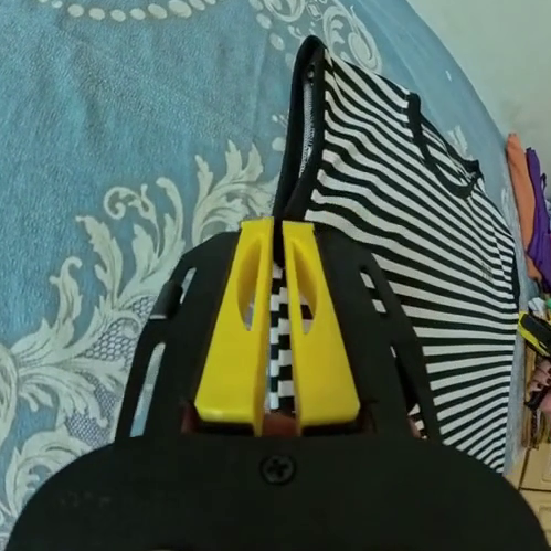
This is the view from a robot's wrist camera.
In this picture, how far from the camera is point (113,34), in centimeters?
20.1 cm.

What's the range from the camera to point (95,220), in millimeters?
Approximately 199 mm.

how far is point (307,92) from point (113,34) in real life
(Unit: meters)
I'd say 0.226 m.

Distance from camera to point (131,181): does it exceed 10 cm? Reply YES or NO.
YES

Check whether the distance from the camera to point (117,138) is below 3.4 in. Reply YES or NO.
NO

